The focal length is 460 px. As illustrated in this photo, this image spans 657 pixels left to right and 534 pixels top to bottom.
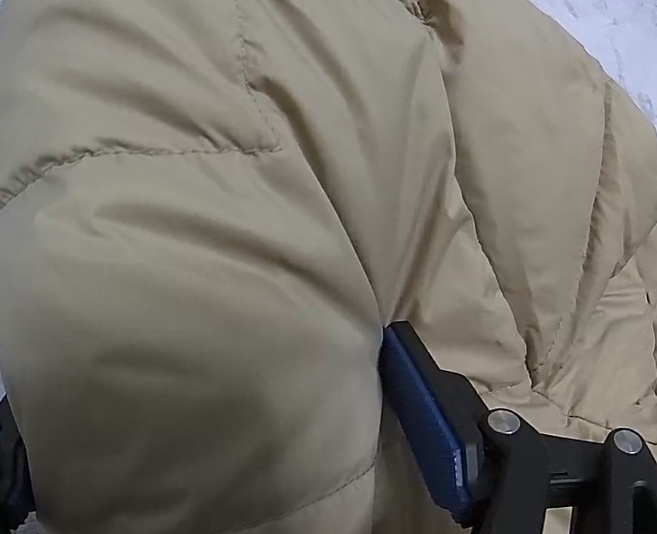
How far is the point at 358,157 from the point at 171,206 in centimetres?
4.9

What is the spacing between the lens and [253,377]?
7.9cm

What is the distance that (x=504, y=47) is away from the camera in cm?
14.3

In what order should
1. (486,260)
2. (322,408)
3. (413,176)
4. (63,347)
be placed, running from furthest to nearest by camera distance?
(486,260) → (413,176) → (322,408) → (63,347)

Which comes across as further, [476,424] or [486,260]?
[486,260]

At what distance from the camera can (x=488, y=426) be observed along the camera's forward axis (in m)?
0.080

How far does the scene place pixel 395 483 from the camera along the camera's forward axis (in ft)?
0.344

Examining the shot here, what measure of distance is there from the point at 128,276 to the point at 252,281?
0.022 meters

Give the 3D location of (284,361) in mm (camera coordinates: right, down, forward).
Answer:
(-8, 17, 84)

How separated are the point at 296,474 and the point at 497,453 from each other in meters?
0.038

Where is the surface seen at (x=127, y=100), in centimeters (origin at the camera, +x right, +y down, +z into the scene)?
(-3.8, -3.2, 7.9)

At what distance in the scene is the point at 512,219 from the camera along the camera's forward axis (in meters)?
0.145

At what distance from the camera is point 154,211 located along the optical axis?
0.075m

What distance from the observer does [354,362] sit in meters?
0.097

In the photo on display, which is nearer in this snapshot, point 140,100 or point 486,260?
point 140,100

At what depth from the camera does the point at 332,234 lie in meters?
0.096

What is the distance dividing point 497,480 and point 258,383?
4.5cm
